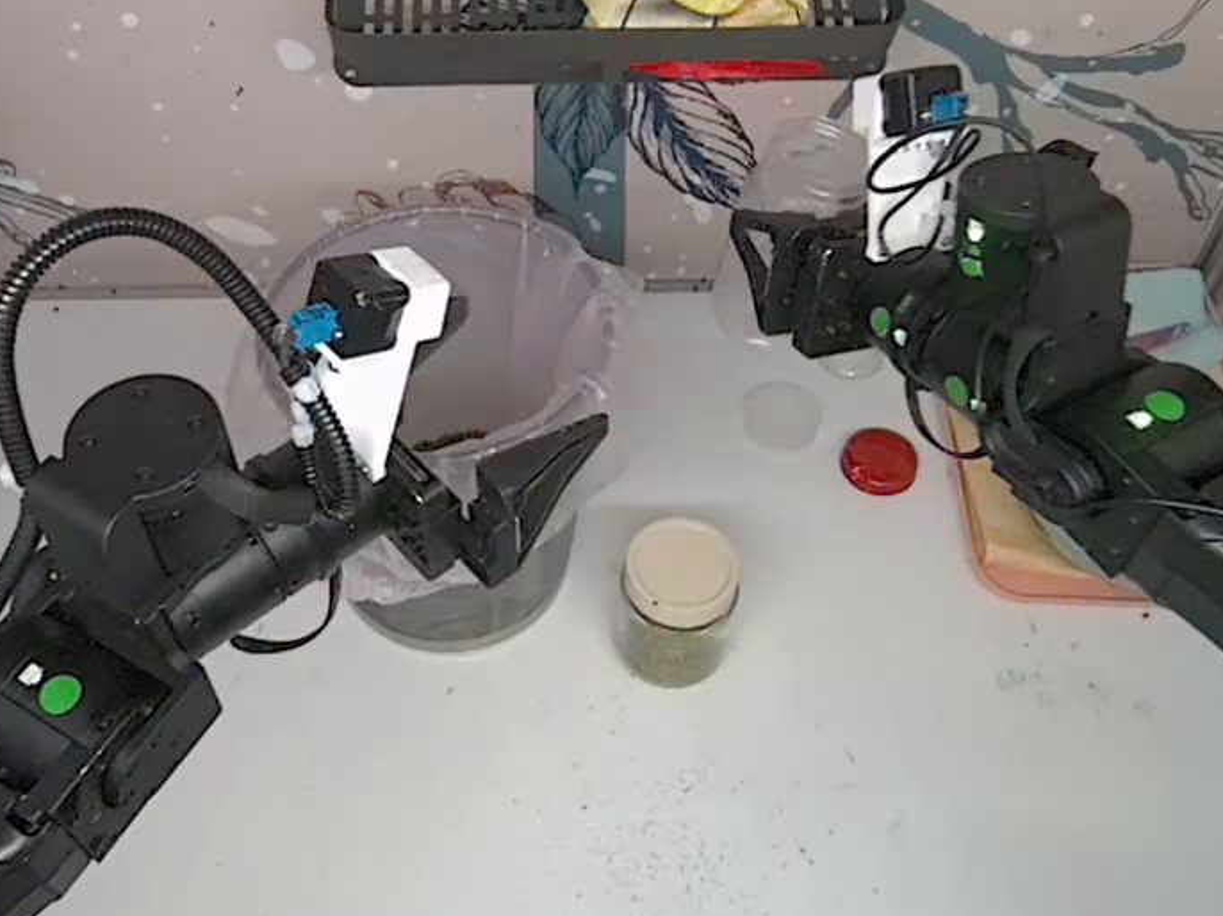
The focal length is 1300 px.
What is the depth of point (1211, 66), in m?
1.107
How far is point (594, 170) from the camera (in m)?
1.206
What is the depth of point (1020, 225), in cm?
53.4
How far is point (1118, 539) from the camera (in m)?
0.530
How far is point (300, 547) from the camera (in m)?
0.537
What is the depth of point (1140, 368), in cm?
57.7
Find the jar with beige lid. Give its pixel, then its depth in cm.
(681, 574), 90.8 cm
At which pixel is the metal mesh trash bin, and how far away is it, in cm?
(501, 615), 96.5 cm
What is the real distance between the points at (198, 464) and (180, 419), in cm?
2.4
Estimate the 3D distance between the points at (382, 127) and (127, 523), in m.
0.767
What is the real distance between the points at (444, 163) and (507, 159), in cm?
5.9
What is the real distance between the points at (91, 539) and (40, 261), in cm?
9.6
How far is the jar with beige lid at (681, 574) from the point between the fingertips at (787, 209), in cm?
28.7
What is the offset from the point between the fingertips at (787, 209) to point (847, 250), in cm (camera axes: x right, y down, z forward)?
1.0, 3.5, -10.1
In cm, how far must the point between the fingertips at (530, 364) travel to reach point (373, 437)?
10.8
